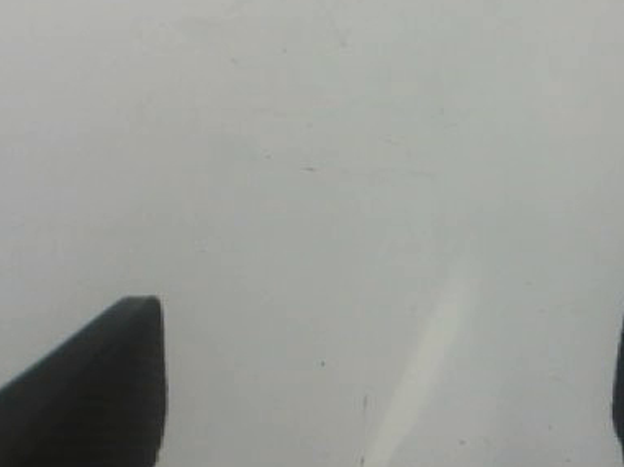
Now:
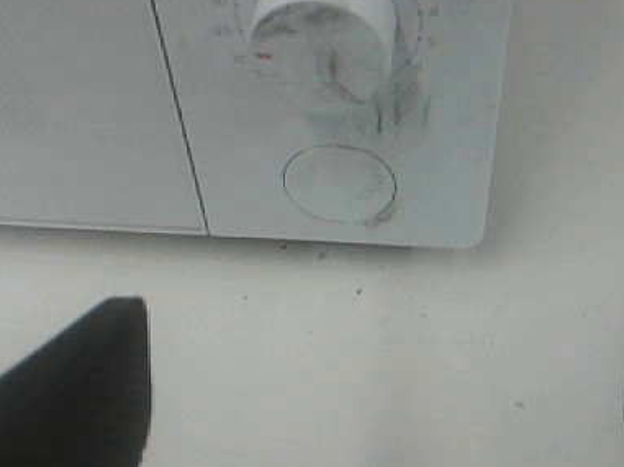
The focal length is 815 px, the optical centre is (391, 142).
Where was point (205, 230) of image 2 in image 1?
out of view
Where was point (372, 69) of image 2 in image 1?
out of view
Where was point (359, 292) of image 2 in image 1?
out of view
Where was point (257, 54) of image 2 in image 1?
out of view
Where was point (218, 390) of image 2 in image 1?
out of view
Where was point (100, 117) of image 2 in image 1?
out of view
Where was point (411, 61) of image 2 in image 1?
out of view
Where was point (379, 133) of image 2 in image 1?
out of view
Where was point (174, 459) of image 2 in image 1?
out of view
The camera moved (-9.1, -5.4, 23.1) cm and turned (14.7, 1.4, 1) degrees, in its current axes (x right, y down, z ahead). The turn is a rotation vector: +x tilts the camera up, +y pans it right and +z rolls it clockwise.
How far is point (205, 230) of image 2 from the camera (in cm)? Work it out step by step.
In image 1: out of view, so can't triangulate
Depth ≈ 27.9 cm
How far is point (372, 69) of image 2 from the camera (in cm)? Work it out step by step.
In image 1: out of view, so can't triangulate
Depth ≈ 20.2 cm
